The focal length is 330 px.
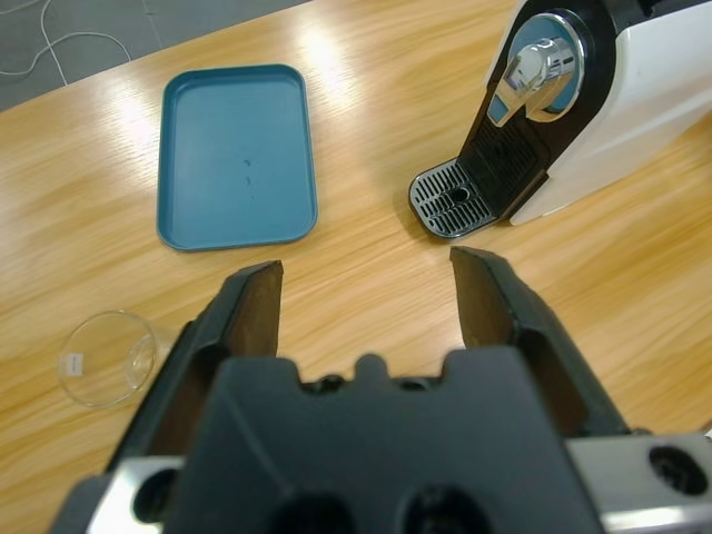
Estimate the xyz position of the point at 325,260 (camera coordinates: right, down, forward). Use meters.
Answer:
(-0.041, -0.029, 0.351)

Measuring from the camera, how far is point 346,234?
0.360 metres

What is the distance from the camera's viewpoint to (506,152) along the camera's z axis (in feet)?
0.951

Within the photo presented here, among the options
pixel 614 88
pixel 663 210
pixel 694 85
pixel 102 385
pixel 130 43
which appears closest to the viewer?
pixel 614 88

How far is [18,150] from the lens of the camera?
376 mm

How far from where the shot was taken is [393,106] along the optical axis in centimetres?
40.5

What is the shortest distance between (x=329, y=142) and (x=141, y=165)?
0.216m

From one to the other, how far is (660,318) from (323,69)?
48.2 cm

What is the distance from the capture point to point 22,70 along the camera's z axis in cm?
131.8

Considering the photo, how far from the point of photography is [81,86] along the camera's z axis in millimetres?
400

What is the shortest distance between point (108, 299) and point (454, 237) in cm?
36.0

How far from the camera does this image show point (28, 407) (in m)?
0.305

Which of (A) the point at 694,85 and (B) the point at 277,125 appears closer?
(A) the point at 694,85

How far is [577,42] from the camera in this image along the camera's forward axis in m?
0.184

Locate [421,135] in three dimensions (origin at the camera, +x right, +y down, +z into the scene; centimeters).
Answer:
(6.9, -18.3, 39.5)

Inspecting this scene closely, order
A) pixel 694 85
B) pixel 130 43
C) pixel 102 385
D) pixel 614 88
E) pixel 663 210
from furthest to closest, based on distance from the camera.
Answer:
pixel 130 43 > pixel 663 210 > pixel 102 385 > pixel 694 85 > pixel 614 88

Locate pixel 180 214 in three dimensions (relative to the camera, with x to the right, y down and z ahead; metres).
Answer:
(-0.199, -0.081, 0.360)

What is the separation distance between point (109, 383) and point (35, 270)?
15.2 centimetres

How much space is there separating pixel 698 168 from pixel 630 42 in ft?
1.169

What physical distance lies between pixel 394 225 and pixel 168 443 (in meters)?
0.326

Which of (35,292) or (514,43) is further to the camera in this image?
(35,292)

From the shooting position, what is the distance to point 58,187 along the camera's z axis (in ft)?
1.198

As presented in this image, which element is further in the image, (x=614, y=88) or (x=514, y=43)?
(x=514, y=43)
